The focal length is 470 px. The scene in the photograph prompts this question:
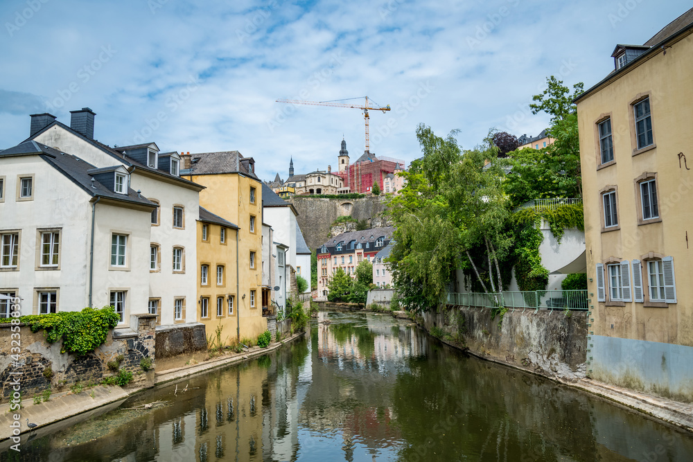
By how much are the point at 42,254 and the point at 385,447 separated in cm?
1555

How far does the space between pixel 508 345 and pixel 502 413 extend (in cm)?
859

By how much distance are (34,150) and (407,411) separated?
1830cm

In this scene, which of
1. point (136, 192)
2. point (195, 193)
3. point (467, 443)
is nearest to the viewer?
point (467, 443)

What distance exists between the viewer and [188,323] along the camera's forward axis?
2550cm

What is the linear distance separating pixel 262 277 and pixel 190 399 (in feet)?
58.3

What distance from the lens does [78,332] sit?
57.0 ft

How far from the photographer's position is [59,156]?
21.0 metres

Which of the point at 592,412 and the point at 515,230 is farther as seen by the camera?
the point at 515,230

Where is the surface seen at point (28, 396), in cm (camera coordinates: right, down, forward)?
(-1056, 551, 1554)

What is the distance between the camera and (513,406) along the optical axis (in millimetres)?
16609

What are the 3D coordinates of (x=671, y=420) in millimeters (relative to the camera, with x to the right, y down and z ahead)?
(9333, 5458, 13438)

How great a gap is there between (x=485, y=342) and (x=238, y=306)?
15.3 metres

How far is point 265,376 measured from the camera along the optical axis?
23469 mm

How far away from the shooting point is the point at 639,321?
15969 mm

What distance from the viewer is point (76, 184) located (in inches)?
759

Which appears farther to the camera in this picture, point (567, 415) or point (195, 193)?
point (195, 193)

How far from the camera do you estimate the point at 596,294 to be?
18.2 m

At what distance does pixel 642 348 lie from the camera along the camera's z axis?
51.3 feet

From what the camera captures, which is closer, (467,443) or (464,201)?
(467,443)

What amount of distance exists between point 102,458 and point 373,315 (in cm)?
5601

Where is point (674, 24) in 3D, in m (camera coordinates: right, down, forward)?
(12.17, -7.66, 17.34)

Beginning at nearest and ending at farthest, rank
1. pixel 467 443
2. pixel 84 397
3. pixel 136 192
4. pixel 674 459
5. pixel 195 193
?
pixel 674 459 < pixel 467 443 < pixel 84 397 < pixel 136 192 < pixel 195 193
